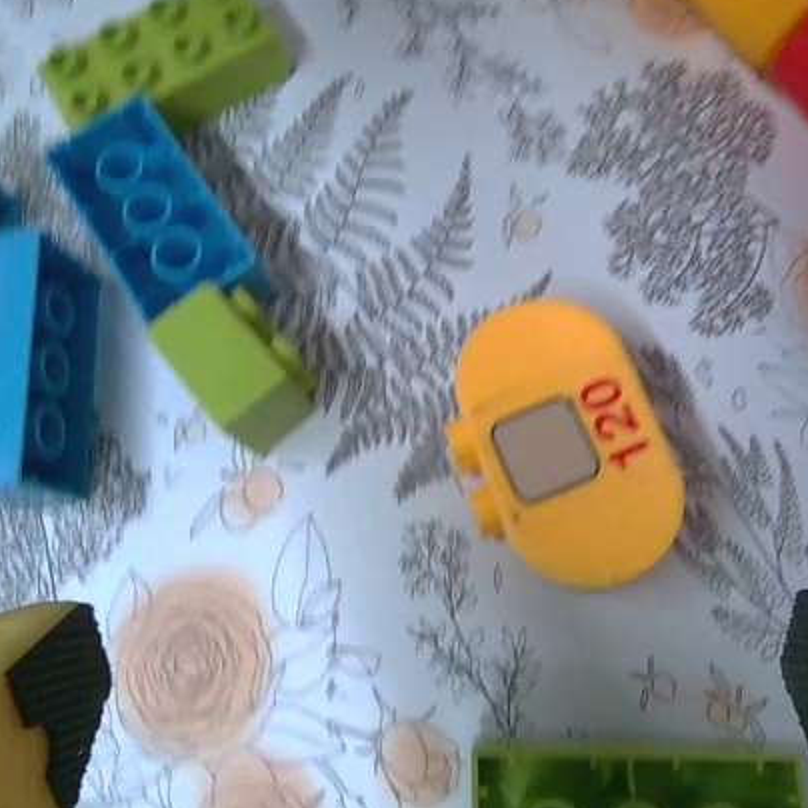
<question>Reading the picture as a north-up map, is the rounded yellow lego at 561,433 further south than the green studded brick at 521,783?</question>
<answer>no</answer>
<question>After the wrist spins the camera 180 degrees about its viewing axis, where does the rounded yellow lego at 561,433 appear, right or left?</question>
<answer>left</answer>
